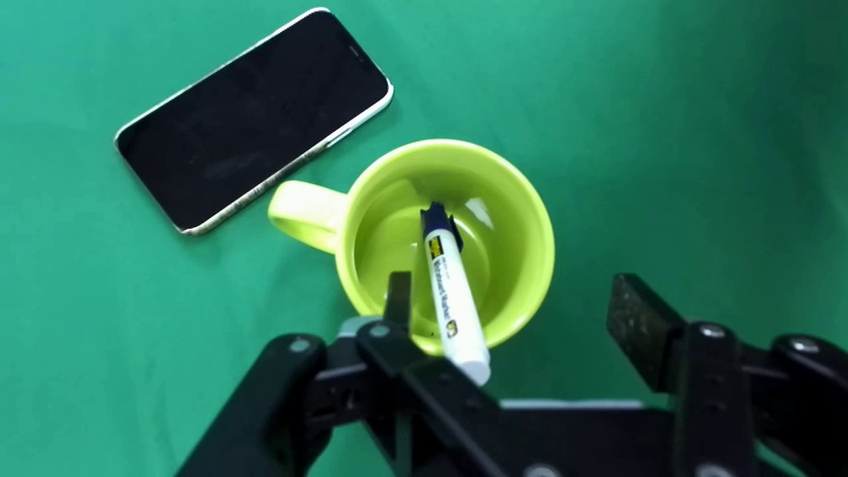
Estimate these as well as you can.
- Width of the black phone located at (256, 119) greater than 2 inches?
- Yes
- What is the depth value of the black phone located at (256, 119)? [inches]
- 11.0 inches
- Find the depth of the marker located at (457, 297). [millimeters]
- 186 millimeters
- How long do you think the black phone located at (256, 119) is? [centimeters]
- 14.6 centimeters
